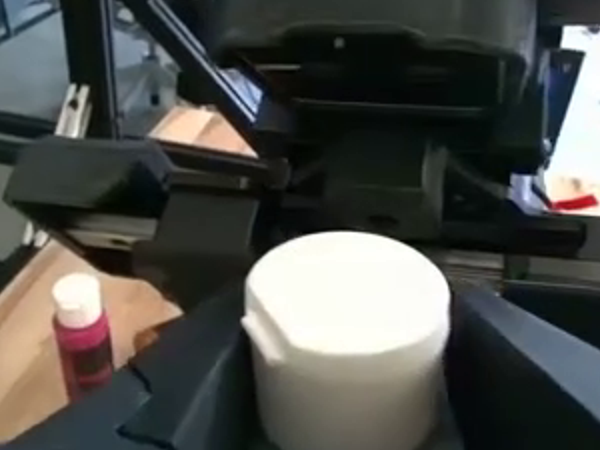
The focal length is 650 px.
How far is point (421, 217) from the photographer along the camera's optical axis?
0.431 ft

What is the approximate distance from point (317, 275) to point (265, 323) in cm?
1.0

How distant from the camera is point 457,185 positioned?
136mm

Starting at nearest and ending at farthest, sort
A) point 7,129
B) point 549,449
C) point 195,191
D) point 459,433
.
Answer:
1. point 549,449
2. point 459,433
3. point 195,191
4. point 7,129

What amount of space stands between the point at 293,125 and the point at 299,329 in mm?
66

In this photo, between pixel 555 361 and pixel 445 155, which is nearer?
pixel 555 361

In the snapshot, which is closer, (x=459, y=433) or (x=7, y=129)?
(x=459, y=433)

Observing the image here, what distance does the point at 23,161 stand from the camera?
15.2 cm

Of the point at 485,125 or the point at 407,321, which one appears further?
the point at 485,125

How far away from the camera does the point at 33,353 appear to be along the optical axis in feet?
1.573

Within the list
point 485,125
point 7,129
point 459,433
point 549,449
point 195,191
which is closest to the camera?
point 549,449

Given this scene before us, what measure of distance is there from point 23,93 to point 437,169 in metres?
2.857

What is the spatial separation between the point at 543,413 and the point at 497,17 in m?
0.052

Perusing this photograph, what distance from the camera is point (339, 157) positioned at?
136mm

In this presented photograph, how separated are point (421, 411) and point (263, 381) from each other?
0.021m

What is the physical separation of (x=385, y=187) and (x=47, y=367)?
0.409 m

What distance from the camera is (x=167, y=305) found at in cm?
53.0

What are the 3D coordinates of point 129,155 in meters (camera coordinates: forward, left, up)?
(0.146, 0.038, 0.016)

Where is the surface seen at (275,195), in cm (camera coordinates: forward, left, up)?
(14.6, 0.6, 0.7)

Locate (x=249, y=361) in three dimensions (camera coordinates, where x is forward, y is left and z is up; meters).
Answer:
(0.090, 0.007, -0.019)

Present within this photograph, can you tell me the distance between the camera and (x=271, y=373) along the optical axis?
0.085 m

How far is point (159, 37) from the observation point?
555 millimetres

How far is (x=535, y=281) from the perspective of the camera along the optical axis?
0.132 metres
